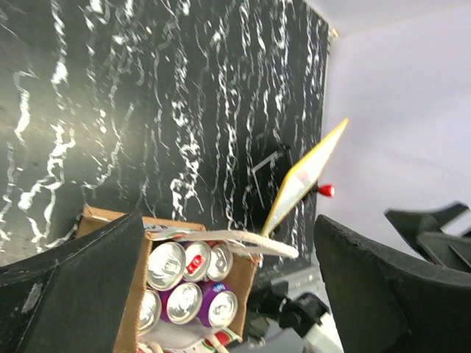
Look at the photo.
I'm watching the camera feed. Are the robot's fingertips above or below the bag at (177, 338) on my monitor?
above
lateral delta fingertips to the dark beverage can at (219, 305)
left 1.4 centimeters
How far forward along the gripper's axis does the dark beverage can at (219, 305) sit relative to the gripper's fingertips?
about 4.3 centimeters
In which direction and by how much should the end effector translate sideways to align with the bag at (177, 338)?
left 7.0 centimeters
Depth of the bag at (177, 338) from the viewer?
about 38.8 centimeters
